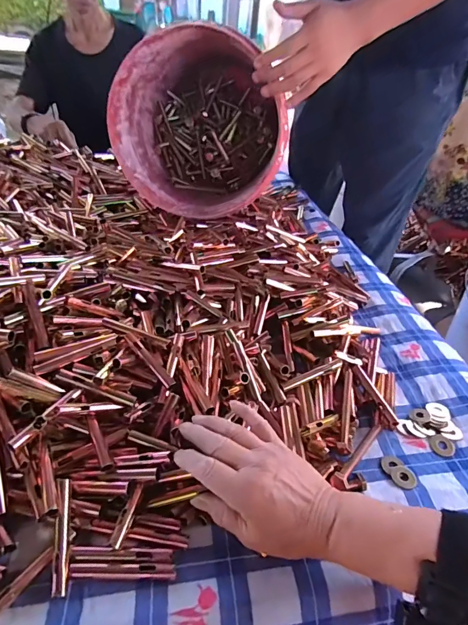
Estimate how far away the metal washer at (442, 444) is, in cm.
44.6
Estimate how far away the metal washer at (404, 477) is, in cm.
40.9
